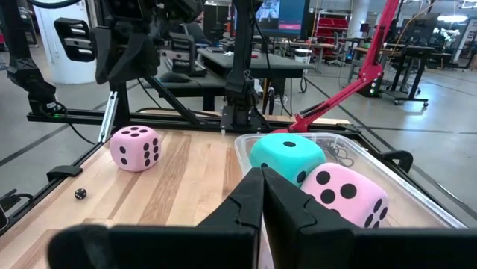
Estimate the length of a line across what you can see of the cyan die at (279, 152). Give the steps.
Actual size ≈ 8.2 cm
Edges: (256, 142), (314, 167)
Size in the image = √((314 − 256)² + (167 − 142)²) = 63 px
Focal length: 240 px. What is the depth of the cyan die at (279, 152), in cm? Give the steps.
Distance from the camera = focal length × actual size / size in the image = 240 × 8.2 / 63 = 31.2 cm
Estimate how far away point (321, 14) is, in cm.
507.7
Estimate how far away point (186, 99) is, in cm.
100.5
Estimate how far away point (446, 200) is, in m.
1.89
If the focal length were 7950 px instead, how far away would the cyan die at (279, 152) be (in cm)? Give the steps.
Distance from the camera = focal length × actual size / size in the image = 7950 × 8.2 / 63 = 1034.8 cm
